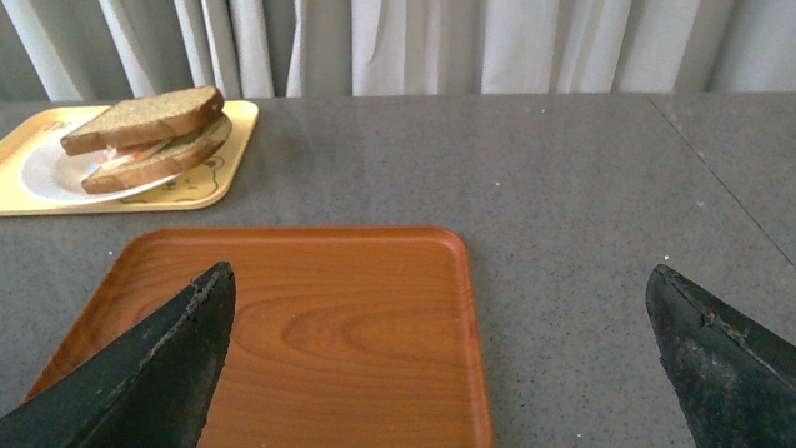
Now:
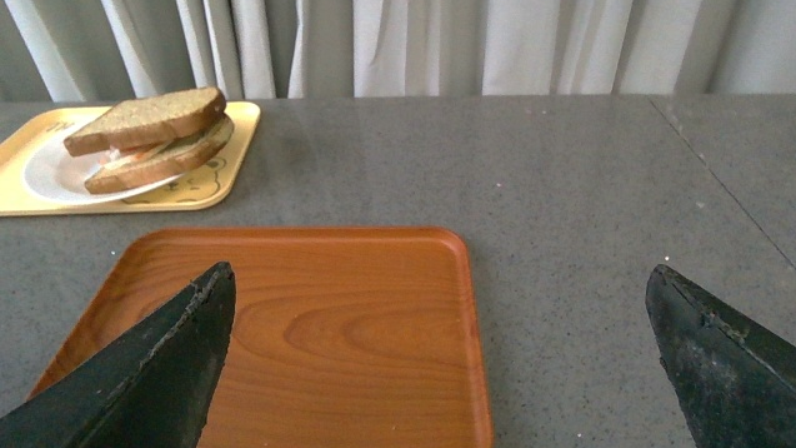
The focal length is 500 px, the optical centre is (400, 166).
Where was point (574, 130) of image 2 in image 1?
[573, 129]
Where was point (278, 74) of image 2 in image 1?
[276, 73]
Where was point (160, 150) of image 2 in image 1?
[158, 150]
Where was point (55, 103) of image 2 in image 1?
[53, 102]
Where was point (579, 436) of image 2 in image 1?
[578, 436]
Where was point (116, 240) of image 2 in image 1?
[114, 240]
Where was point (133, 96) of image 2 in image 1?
[131, 96]
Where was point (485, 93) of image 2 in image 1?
[484, 91]
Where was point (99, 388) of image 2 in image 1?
on the gripper
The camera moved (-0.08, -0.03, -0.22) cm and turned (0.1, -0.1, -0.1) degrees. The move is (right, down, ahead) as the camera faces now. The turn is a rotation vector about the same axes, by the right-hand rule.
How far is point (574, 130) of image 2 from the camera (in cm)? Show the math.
Same point in image 1: (573, 129)
Lens distortion: small
With the camera's turn undone = (573, 129) rotated by (-0.1, 0.1, 0.1) degrees = (574, 130)
Parallax in x = 574 - 574 = 0 px, too small to triangulate
Depth by eye: about 62.8 cm
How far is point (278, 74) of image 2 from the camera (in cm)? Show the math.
Same point in image 1: (276, 73)
Lens distortion: small
With the camera's turn undone = (276, 73) rotated by (-0.1, 0.1, 0.1) degrees = (277, 74)
Parallax in x = 277 - 278 = -1 px, too small to triangulate
Depth by eye: about 71.1 cm
